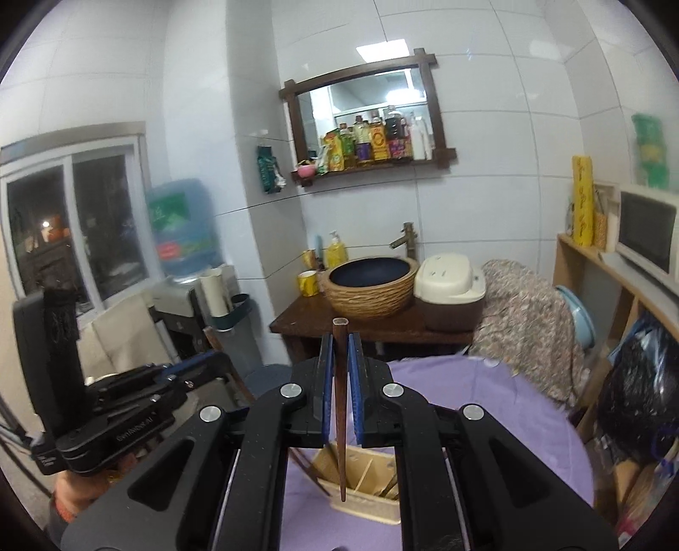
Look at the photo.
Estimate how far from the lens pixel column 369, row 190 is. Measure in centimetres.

about 116.8 centimeters

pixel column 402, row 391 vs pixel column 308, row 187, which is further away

pixel column 308, row 187

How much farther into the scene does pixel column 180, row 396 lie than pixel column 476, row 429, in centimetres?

about 6.7 centimeters

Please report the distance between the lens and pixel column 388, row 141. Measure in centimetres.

about 96.0 centimeters

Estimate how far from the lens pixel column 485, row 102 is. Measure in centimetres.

about 82.3 centimeters

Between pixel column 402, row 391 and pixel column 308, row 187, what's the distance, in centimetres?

about 129.0 centimeters

